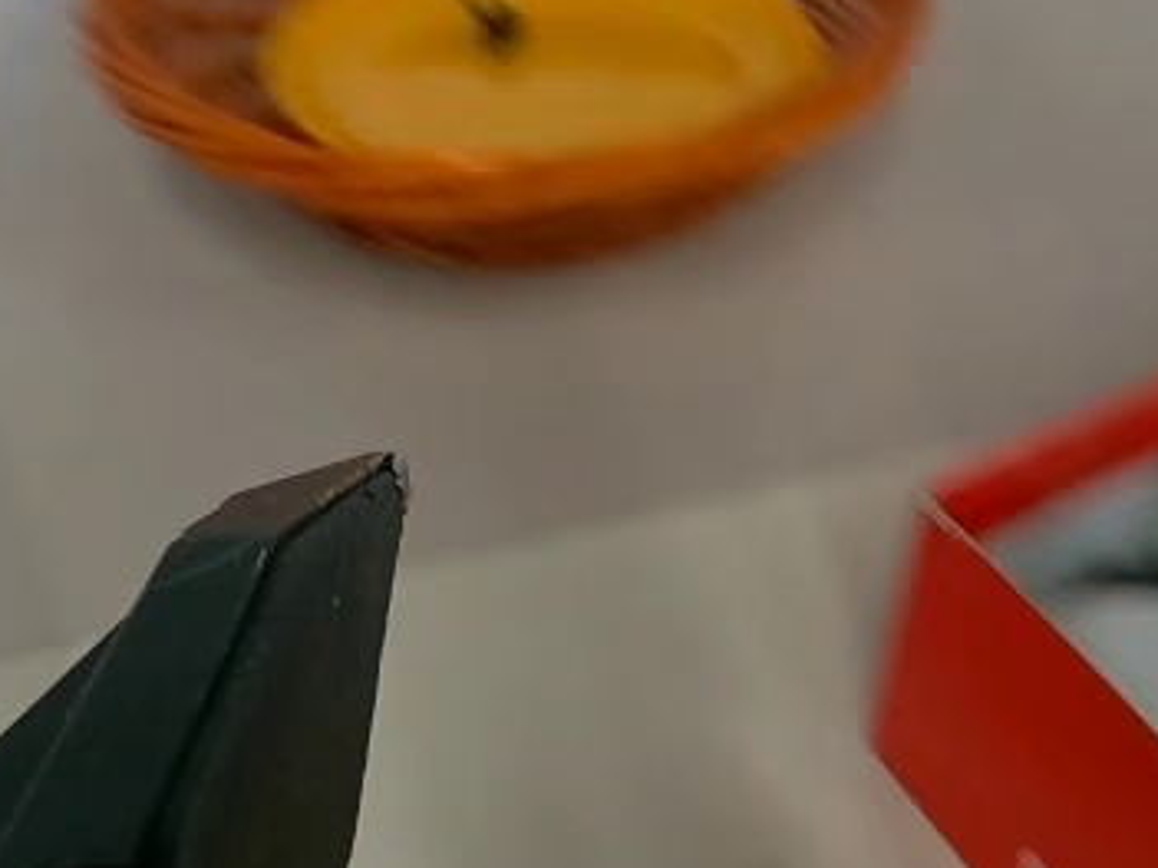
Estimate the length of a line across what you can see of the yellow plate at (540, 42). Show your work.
Real size: about 19.0 cm
Edge pixels: (265, 42), (819, 42)
Size in the image = 819 - 265 = 554 px
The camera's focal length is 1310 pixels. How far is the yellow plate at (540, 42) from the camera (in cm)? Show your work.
Distance = focal length * real size / size in the image = 1310 * 19.0 / 554 = 44.9 cm
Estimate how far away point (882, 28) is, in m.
0.432
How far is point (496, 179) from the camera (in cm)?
35.0
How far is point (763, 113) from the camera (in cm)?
37.8
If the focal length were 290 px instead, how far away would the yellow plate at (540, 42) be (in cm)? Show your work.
Distance = focal length * real size / size in the image = 290 * 19.0 / 554 = 9.9 cm
